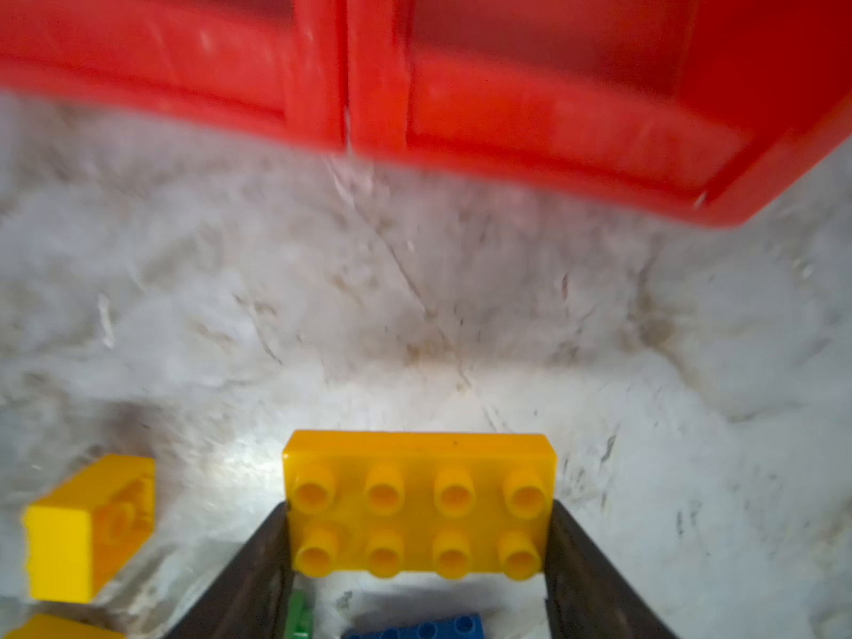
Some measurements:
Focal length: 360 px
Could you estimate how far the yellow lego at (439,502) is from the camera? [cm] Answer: around 8.0 cm
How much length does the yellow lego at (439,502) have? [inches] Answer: around 2.4 in
